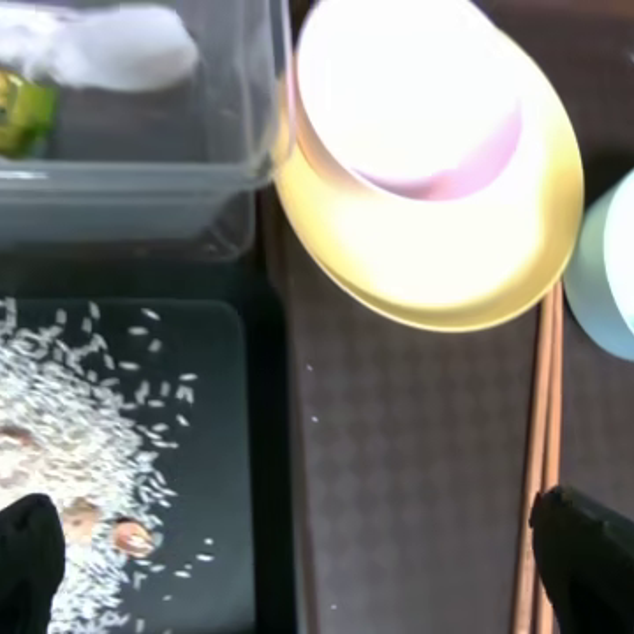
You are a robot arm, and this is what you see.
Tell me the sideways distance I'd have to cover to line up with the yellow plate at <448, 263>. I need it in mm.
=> right: 84 mm
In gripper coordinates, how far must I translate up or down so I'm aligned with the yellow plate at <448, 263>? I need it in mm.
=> down: 38 mm
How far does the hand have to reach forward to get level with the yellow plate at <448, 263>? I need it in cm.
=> 22.2 cm
